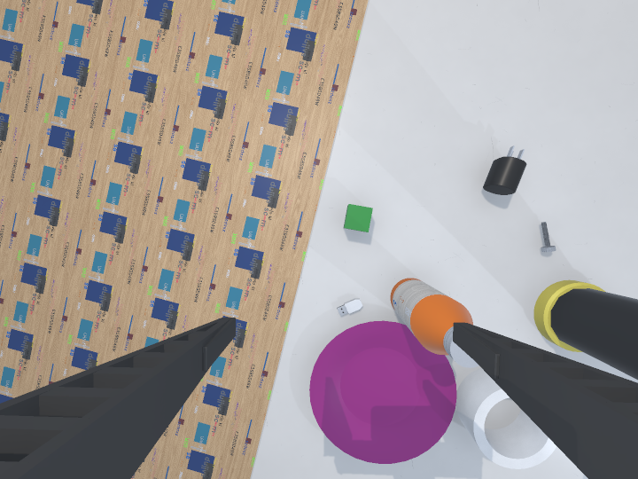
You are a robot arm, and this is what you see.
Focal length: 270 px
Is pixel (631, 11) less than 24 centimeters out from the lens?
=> No
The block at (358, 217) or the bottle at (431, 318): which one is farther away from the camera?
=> block
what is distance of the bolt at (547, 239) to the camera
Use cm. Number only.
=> 35
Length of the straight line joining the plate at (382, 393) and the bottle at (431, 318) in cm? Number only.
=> 19
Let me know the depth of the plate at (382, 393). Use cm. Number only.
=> 37
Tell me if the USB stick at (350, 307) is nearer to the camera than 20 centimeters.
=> No
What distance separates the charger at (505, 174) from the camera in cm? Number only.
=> 32
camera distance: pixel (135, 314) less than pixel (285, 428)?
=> No
